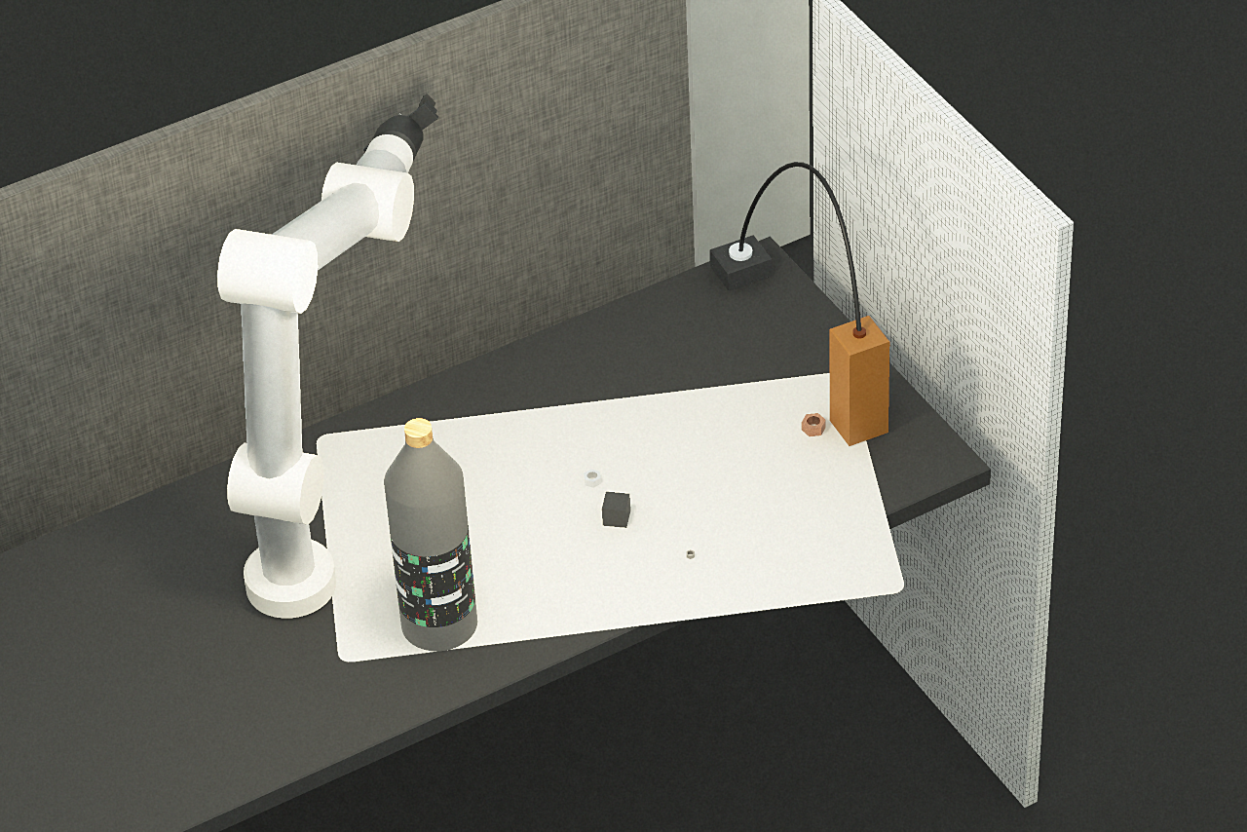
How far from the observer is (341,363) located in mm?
4613

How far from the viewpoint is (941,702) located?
482.1 cm

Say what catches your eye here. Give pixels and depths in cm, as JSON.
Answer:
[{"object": "bottle", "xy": [431, 543], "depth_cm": 393.2}]

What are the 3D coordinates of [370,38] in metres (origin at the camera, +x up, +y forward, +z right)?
(0.633, 5.968, -0.424)

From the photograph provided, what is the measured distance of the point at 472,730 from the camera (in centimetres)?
484.3

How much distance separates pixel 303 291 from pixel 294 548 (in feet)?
1.121

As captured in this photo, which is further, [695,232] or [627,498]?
[695,232]

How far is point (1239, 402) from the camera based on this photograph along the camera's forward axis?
17.217 feet

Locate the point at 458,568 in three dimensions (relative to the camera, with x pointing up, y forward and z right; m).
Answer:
(-0.171, 3.978, -0.185)

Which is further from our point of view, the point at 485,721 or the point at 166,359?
the point at 485,721

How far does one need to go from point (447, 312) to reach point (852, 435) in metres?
0.664

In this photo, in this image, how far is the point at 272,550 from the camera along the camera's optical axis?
405.2 centimetres

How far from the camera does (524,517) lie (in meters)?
4.202

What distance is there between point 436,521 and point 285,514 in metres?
0.190

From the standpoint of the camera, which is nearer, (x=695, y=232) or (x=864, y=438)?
(x=864, y=438)

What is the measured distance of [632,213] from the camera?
4.723 m

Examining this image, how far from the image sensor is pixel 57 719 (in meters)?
4.002

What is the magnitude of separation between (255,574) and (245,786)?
0.958 feet
